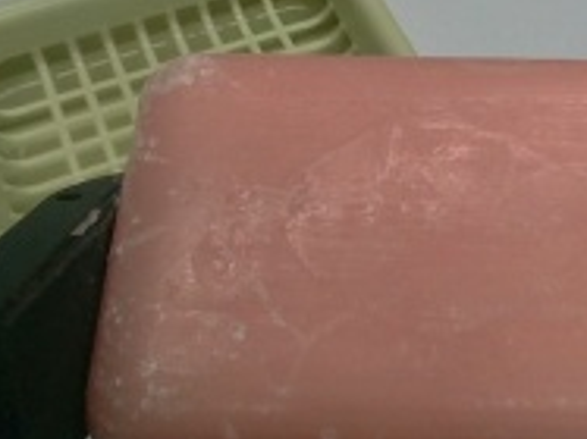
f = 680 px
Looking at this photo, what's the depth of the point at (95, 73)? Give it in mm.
198 millimetres.
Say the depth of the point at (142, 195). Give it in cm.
7.8 centimetres.
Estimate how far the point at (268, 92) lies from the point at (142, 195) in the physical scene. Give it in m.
0.019 metres.
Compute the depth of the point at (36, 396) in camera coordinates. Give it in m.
0.069 metres.
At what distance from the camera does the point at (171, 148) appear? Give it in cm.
7.9 centimetres.
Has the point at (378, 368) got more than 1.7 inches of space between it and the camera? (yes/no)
Yes.
